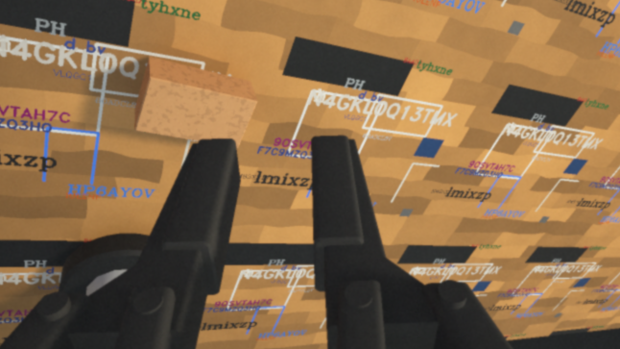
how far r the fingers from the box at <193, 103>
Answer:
~173 millimetres
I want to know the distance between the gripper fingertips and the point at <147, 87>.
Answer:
~172 millimetres
